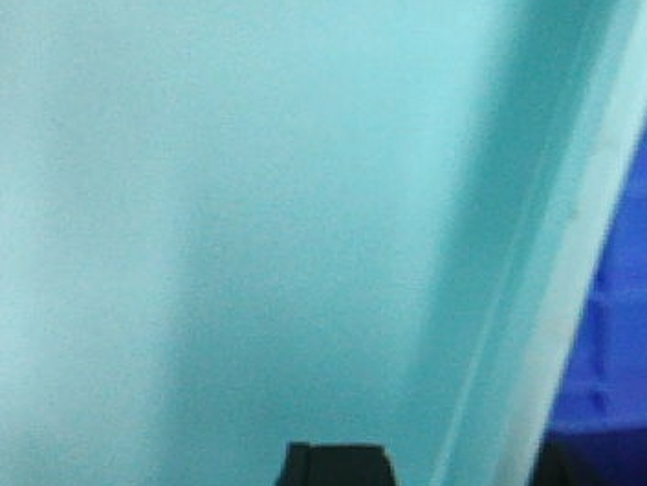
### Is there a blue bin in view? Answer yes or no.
Yes.

